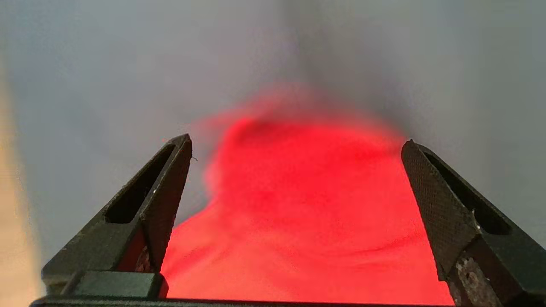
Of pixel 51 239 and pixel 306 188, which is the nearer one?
pixel 306 188

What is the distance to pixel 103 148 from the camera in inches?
14.22

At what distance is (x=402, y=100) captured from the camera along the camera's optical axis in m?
0.18

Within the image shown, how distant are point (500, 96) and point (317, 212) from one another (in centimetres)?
14.2

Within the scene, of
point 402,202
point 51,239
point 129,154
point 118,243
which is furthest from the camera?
point 51,239

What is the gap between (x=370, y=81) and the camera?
18.7 centimetres

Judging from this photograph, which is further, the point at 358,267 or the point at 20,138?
the point at 20,138

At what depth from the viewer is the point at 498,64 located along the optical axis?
15.0 cm

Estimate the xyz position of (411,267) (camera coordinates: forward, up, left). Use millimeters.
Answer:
(187, -77, -95)

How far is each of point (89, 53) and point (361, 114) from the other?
0.36 meters

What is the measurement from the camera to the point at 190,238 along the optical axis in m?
0.28

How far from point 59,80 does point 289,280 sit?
1.390 feet

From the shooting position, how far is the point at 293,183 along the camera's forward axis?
0.23 m

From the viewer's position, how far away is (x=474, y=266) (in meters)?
0.07

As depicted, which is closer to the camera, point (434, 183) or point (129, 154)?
point (434, 183)

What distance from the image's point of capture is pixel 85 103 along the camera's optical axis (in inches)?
14.54

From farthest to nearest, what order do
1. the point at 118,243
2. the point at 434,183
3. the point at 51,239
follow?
the point at 51,239
the point at 434,183
the point at 118,243

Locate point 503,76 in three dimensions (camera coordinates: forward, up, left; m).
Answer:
(0.150, 0.044, -0.127)

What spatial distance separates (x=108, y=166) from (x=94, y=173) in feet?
0.13

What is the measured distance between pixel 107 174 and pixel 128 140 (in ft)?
0.23

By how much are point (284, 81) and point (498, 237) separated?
0.18 meters

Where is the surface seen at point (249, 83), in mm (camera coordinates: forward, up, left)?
(242, 63, 21)

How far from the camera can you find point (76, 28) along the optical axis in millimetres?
367
